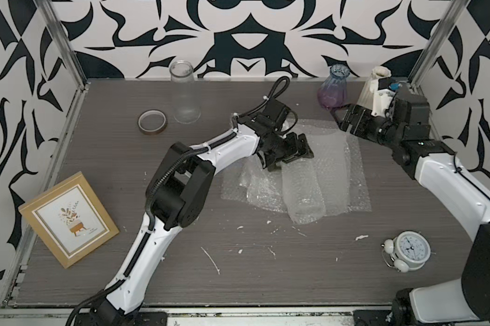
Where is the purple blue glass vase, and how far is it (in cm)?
(334, 88), 107.3 cm
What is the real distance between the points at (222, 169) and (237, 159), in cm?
7.3
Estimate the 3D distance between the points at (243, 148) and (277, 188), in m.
0.29
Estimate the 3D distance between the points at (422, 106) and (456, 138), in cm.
51.6
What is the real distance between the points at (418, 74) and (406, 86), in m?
0.06
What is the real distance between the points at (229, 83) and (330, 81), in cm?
36.8
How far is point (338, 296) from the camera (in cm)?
80.5
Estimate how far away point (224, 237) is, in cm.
89.2
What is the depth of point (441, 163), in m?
0.59
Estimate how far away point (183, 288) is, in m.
0.81
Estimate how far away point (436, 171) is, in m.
0.58
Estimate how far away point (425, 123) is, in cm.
67.1
